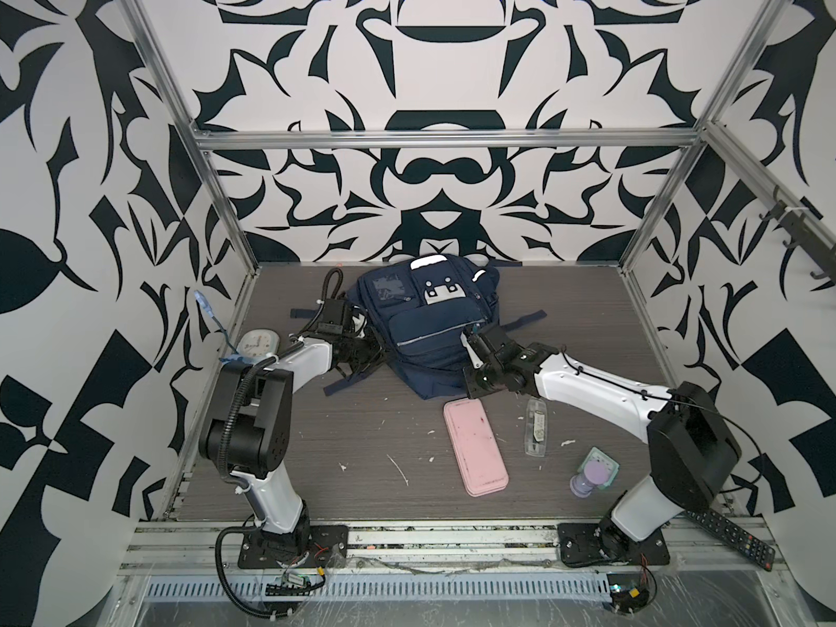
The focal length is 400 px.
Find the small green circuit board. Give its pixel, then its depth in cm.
(629, 593), 71.7 cm
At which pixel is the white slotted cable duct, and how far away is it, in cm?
(542, 584), 72.3 cm
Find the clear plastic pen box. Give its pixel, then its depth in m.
(535, 409), 0.928 m
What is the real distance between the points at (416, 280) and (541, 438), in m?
0.530
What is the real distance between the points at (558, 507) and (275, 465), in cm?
59.0
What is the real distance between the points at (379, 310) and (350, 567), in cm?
57.5
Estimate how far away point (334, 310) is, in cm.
78.6
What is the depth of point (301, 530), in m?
0.662
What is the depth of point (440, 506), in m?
0.807
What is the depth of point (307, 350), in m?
0.637
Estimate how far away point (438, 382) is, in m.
0.914
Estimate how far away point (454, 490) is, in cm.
82.4
